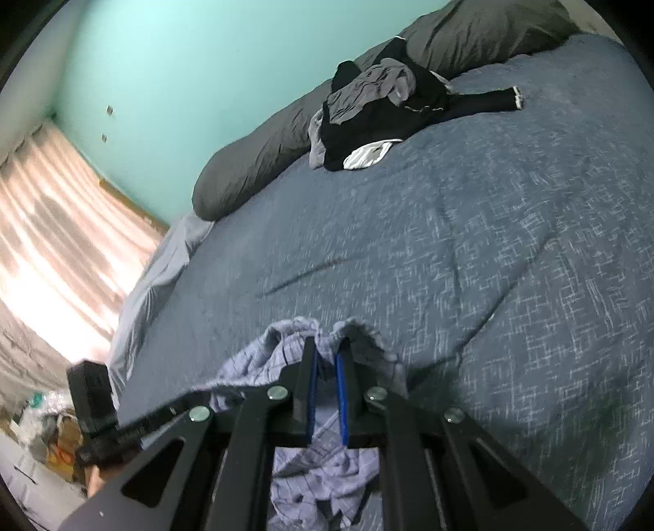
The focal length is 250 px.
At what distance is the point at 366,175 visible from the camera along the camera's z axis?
1.438 ft

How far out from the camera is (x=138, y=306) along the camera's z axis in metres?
0.880

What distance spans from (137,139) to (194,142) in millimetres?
532

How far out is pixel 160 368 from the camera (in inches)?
21.77

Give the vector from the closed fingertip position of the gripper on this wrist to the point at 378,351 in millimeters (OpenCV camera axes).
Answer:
(29, 5, 12)

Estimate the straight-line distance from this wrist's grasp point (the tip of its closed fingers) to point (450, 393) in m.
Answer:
0.099

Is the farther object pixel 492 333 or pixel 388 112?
pixel 388 112

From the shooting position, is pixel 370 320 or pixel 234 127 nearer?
pixel 370 320

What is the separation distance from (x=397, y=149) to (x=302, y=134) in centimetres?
44.3

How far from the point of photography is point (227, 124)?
1033 mm

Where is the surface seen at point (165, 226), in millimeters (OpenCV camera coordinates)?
(-1361, -463, 1779)

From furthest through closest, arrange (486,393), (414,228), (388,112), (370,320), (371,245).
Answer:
1. (388,112)
2. (371,245)
3. (414,228)
4. (370,320)
5. (486,393)

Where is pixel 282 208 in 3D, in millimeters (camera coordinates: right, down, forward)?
(-111, -183, 613)

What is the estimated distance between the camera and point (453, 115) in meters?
0.367

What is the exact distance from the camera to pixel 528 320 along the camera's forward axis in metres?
0.136

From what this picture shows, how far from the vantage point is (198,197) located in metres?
1.043

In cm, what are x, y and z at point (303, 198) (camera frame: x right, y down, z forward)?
(-5.2, -19.1, 55.9)

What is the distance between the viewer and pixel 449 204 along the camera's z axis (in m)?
0.255

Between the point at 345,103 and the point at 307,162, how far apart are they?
0.251 metres

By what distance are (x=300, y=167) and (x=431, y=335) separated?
73.3 centimetres

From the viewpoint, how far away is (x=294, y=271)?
377 mm

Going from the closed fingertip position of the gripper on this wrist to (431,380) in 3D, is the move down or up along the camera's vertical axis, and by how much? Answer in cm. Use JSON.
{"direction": "down", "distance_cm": 3.8}

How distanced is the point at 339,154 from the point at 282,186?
277 mm

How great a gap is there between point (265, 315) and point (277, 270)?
9.6 centimetres

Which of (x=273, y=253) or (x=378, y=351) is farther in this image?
(x=273, y=253)

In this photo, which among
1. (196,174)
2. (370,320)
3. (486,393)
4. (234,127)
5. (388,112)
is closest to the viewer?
(486,393)

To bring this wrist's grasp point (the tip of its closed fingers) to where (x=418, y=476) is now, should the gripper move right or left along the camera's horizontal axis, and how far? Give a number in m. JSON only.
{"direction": "right", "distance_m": 0.020}
